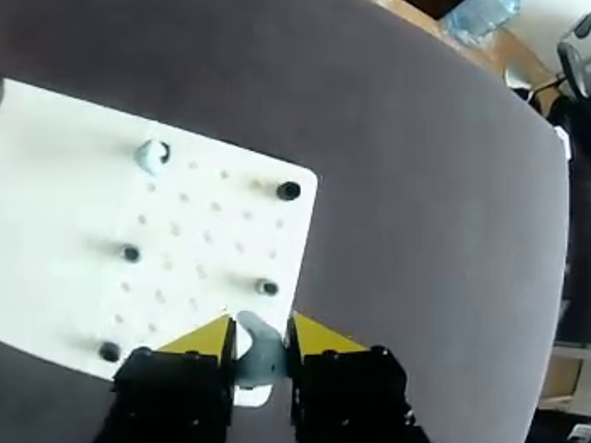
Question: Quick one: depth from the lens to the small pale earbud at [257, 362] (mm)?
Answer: 97

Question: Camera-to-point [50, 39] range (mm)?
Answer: 177

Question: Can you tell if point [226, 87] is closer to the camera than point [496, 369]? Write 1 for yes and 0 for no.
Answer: 1

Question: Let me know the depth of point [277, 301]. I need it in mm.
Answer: 218

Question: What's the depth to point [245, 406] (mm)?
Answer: 210

